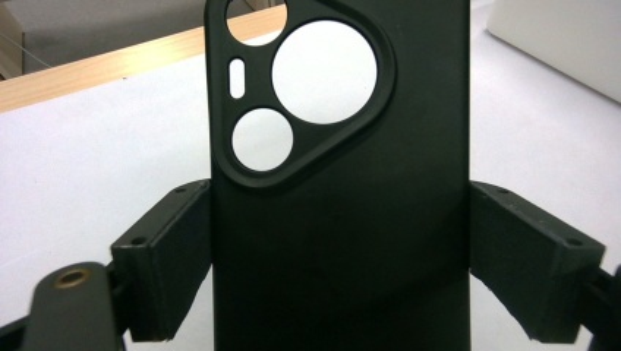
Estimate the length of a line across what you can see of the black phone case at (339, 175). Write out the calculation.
True size: about 6.6 cm
Endpoints: (213, 176), (468, 174)
Apparent size = sqrt((468 - 213)^2 + (176 - 174)^2) = 255 px
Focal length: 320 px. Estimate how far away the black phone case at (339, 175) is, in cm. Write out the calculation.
Depth = focal length * true size / apparent size = 320 * 6.6 / 255 = 8.3 cm
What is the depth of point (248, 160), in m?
0.243
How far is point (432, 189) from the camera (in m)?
0.081
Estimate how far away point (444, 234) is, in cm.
8.3
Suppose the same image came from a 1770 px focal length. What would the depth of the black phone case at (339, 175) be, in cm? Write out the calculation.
Depth = focal length * true size / apparent size = 1770 * 6.6 / 255 = 45.8 cm
